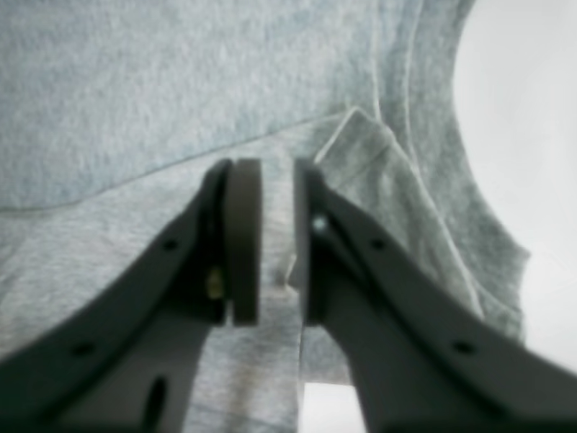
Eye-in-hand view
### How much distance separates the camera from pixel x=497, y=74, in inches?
7.0in

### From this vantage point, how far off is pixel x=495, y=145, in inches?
6.9in

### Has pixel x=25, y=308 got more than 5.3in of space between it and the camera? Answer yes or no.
yes

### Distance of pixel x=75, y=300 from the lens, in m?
0.218m

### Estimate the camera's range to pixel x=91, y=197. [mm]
224mm

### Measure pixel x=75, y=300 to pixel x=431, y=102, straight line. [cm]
21.3cm

